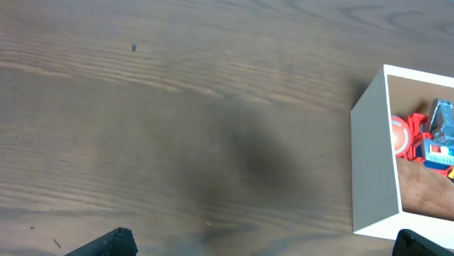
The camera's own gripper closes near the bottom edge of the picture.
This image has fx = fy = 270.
Operator: Horizontal alignment with the brown plush toy requires moving which way, left or right?
(a) right
(b) left
Robot: (a) right
Operator: Report the distance the brown plush toy lies ahead of the fingertips along the gripper's heading.
(a) 12 in
(b) 4 in
(c) 7 in
Robot: (c) 7 in
